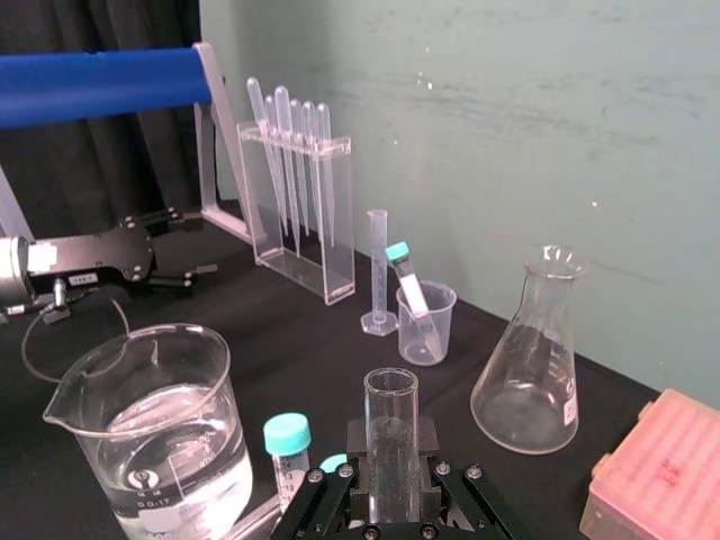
Of the two, point (629,320) and point (439,215), which is closest to the camera?
point (629,320)
Point (509,132): how much farther than point (486,344)? Measure in centimeters. Digits only.
24.2
Point (493,270) nearer to the lens than point (588,322)? Return a boolean.
False
